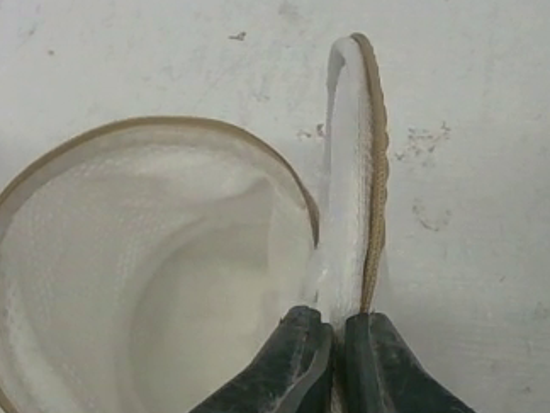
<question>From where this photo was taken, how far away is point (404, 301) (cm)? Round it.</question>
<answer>43 cm</answer>
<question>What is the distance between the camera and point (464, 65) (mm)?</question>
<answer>466 mm</answer>
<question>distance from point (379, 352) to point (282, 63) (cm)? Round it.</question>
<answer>41 cm</answer>
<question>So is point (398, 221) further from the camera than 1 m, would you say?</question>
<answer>no</answer>
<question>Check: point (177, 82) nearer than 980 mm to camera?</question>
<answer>yes</answer>
